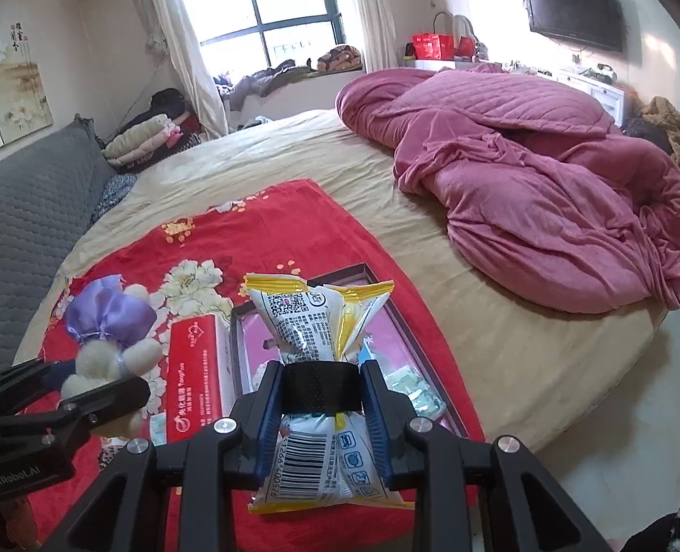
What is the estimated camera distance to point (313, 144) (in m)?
1.117

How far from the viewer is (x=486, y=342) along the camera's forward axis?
361mm

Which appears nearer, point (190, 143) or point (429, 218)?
point (429, 218)

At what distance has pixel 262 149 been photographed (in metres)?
1.200

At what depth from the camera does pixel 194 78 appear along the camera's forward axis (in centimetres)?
185.6

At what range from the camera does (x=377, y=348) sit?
0.378 m

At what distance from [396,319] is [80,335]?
14.13 inches

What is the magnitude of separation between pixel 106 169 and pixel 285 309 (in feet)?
6.709

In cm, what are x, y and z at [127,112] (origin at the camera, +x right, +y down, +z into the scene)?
(-185.6, -151.3, 183.8)

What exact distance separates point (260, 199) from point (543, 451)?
2.665ft

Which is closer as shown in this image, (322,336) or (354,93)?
(322,336)

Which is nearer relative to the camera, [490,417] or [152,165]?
[490,417]

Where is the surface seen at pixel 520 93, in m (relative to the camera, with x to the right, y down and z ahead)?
(0.492, -0.500, 0.576)

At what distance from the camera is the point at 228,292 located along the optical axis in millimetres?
520

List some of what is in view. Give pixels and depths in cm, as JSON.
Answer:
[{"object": "snack bag", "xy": [311, 335], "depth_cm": 11.2}]

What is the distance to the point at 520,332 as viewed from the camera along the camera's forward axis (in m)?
0.361

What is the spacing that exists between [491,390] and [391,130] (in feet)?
2.563

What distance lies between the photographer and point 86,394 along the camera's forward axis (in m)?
0.095
